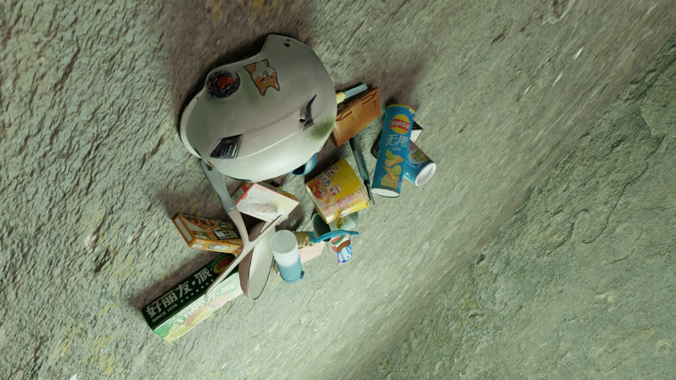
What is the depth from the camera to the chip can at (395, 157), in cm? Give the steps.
Opposite edges: (401, 105), (385, 197)
Actual span parallel to the image plane ≈ 21.8 cm
Apparent span = √((401 − 385)² + (197 − 105)²) = 93 px
Focal length ≈ 480 px
Distance = focal length × actual span ÷ apparent span = 480 × 21.8 ÷ 93 = 112.5 cm
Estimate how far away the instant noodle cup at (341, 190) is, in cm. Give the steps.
Opposite edges: (339, 158), (368, 207)
Actual span parallel to the image plane ≈ 13.6 cm
Apparent span = √((368 − 339)² + (207 − 158)²) = 57 px
Distance = focal length × actual span ÷ apparent span = 480 × 13.6 ÷ 57 = 114.5 cm
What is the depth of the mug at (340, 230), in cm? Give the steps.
Opposite edges: (309, 235), (358, 233)
Actual span parallel to the image plane ≈ 13.3 cm
Apparent span = √((358 − 309)² + (235 − 233)²) = 49 px
Distance = focal length × actual span ÷ apparent span = 480 × 13.3 ÷ 49 = 130.3 cm
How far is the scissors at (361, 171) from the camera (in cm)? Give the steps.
Opposite edges: (352, 137), (374, 204)
Actual span parallel to the image plane ≈ 16.9 cm
Apparent span = √((374 − 352)² + (204 − 137)²) = 71 px
Distance = focal length × actual span ÷ apparent span = 480 × 16.9 ÷ 71 = 114.3 cm
